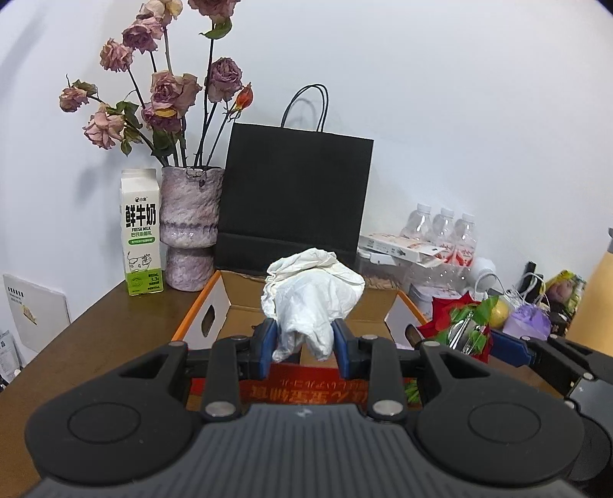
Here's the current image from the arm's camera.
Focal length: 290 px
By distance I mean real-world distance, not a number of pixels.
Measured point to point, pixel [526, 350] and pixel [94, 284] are 89.2 centimetres apart.
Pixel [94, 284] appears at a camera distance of 64.1 centimetres.
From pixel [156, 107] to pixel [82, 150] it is 41.5 centimetres.
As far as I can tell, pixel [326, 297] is 16.8 centimetres from the camera.
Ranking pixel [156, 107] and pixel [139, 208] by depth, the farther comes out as pixel [139, 208].
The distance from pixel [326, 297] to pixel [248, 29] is 62.1 centimetres.
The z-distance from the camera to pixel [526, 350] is 13.6 centimetres.
